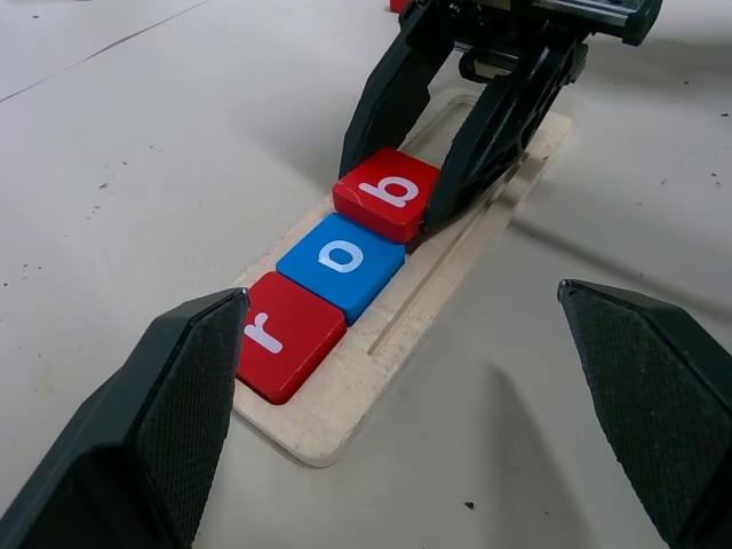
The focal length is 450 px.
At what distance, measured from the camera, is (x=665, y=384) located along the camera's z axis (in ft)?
0.215

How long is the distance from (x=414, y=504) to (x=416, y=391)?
0.093 feet

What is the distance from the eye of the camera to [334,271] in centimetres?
13.7

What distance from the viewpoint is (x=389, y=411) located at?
0.118 m

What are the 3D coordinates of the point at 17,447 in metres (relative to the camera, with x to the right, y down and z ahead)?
(-0.092, 0.045, 0.118)

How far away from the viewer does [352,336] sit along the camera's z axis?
0.416ft

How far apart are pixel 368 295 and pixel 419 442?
0.043m

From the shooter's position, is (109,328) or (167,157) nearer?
(109,328)

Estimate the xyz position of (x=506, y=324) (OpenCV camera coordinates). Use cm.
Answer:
(4.1, 1.4, 13.2)

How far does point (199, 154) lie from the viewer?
0.650 feet

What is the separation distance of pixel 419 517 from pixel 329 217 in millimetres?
93

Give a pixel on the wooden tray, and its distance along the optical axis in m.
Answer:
(456, 280), 0.138 m

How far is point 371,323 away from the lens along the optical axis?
0.424 feet

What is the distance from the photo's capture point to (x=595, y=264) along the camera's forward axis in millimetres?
144

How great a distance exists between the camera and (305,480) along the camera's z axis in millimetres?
107

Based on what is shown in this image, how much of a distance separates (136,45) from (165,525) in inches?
11.89

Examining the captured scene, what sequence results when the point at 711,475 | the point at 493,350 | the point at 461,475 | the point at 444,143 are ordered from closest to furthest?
the point at 711,475 → the point at 461,475 → the point at 493,350 → the point at 444,143

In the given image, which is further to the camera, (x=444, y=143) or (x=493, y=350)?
(x=444, y=143)
